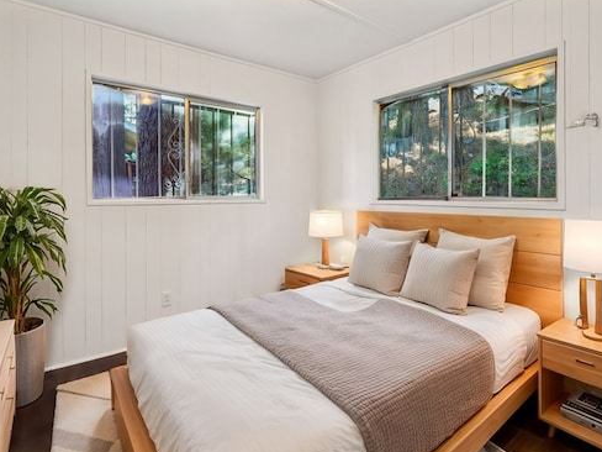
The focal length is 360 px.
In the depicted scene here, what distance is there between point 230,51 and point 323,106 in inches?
47.9

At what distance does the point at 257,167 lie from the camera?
13.0ft

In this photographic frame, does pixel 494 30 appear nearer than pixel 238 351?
No

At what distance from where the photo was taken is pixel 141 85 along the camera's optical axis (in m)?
3.13

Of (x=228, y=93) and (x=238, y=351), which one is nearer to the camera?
(x=238, y=351)

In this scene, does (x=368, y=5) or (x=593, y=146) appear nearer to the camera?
(x=593, y=146)

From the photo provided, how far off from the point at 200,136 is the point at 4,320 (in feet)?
7.00

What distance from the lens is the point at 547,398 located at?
2018 millimetres

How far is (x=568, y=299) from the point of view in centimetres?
227

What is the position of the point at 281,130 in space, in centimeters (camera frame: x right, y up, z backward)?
(-21, 105, -400)

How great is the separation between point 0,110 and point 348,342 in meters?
2.79

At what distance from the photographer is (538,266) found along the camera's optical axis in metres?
2.37

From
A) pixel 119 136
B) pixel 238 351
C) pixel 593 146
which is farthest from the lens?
pixel 119 136

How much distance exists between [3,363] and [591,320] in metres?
3.20

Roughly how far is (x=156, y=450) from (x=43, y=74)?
106 inches

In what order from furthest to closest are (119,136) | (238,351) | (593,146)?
(119,136) → (593,146) → (238,351)

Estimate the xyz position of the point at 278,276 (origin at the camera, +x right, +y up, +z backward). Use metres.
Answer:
(-0.25, -0.56, -4.03)

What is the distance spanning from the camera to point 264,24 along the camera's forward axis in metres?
2.88

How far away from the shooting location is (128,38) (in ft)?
9.91

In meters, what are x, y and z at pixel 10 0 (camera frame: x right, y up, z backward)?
(-2.00, 1.55, -2.55)

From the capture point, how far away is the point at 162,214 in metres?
3.26

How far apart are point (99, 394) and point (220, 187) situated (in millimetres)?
2066

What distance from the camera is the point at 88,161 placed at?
2.89 m
